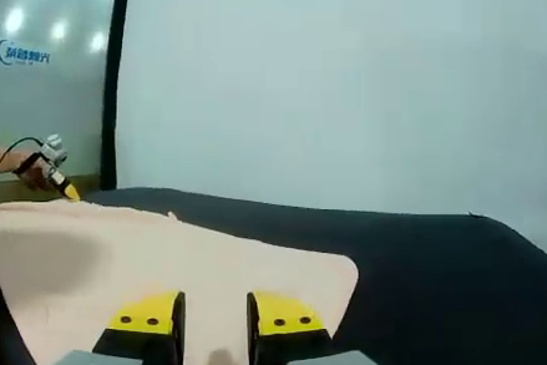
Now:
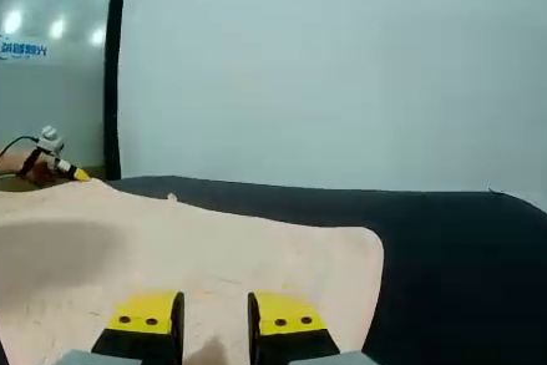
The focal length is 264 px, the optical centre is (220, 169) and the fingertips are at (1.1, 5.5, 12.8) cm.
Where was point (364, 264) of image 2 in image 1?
[337, 287]
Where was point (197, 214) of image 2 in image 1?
[190, 231]
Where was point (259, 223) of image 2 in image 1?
[248, 244]
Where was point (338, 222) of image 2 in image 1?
[321, 246]
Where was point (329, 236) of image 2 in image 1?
[310, 260]
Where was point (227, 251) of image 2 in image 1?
[215, 268]
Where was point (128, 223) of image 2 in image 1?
[127, 237]
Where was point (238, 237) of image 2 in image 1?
[226, 255]
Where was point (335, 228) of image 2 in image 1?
[317, 253]
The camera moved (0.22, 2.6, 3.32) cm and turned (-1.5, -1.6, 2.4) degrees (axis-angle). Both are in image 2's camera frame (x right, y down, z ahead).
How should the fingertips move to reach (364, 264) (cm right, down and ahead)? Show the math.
In image 1: (337, 287)
Lens distortion: too large to triangulate
Depth by eye: about 20.5 cm
Right of the camera: about 13.2 cm
Down from the camera: about 8.8 cm
Offset = (right, down, depth) - fingertips = (13.2, 8.8, 20.5) - (1.1, 5.5, 12.8) = (12.1, 3.3, 7.7) cm
Between the fingers? no
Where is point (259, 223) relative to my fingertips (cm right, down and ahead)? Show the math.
In image 1: (248, 244)
Lens distortion: too large to triangulate
Depth by eye: about 34.1 cm
Right of the camera: about 5.2 cm
Down from the camera: about 7.2 cm
Offset = (right, down, depth) - fingertips = (5.2, 7.2, 34.1) - (1.1, 5.5, 12.8) = (4.1, 1.7, 21.3) cm
Between the fingers? no
